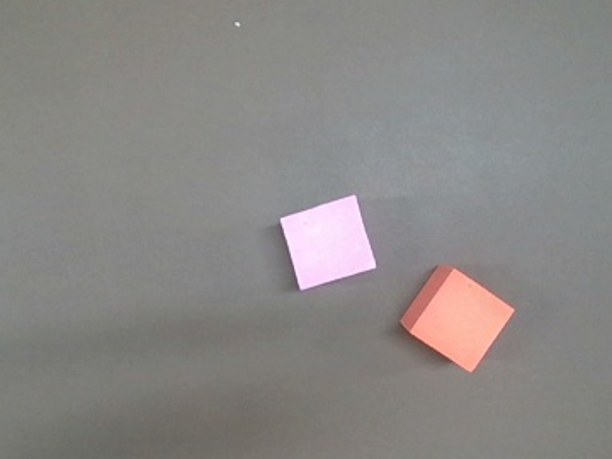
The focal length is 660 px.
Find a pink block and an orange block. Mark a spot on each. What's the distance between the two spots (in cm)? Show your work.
Pink block: pixel (327, 235), depth ≈ 52.0 cm
Orange block: pixel (454, 313), depth ≈ 51.9 cm
Difference across the image ≈ 11.8 cm
Depth difference = 52.0 - 51.9 = 0.1 cm
Distance = √(difference across the image² + depth difference²) = √(11.8² + 0.1²) = 11.8 cm
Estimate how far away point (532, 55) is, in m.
0.56
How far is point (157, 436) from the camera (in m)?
0.59
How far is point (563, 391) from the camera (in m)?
0.58
